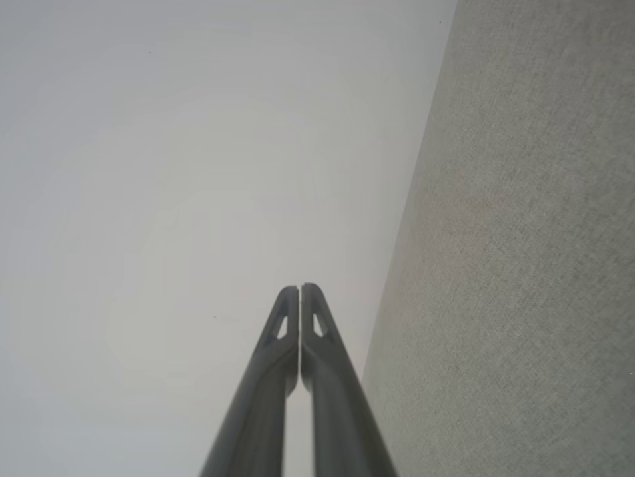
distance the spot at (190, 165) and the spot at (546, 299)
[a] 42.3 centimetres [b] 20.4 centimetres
[a]
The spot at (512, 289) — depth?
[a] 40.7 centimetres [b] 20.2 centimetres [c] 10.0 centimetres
[b]
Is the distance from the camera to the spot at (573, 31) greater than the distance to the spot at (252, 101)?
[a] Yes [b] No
[b]
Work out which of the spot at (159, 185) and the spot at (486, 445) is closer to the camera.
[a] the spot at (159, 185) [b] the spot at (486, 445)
[b]
